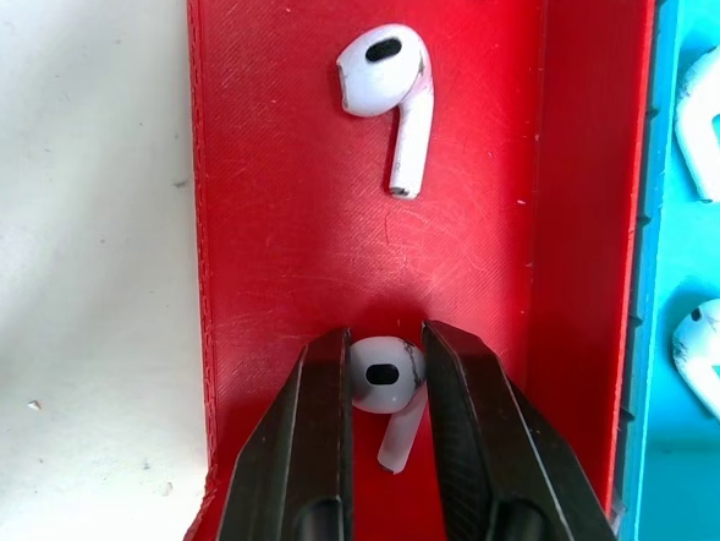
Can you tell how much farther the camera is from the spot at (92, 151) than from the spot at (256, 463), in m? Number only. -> 0.041
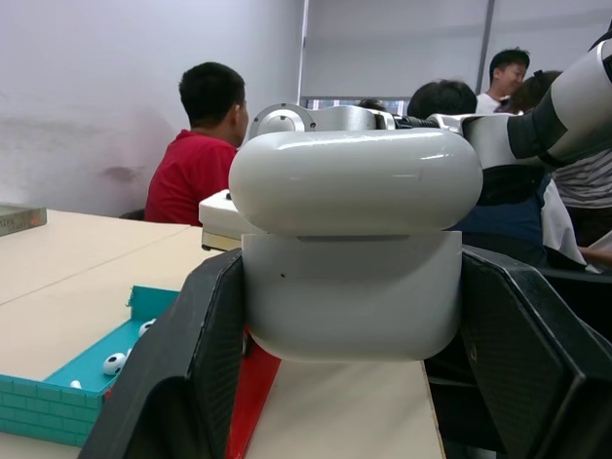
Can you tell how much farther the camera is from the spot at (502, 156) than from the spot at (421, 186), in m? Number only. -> 0.248
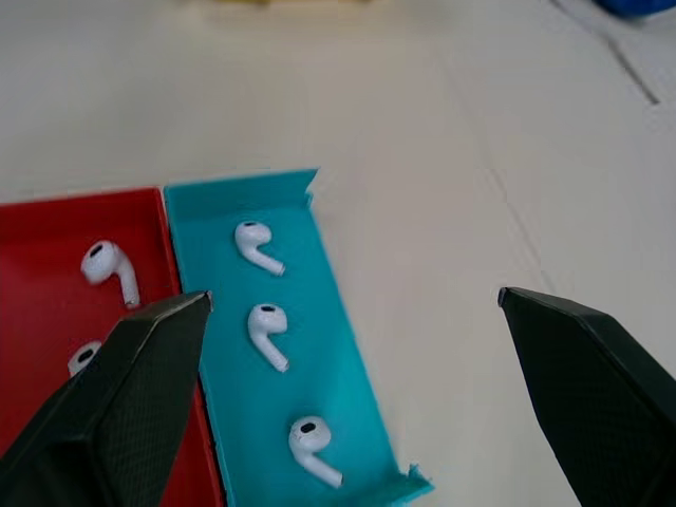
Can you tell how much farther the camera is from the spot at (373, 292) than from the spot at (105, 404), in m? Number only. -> 0.187
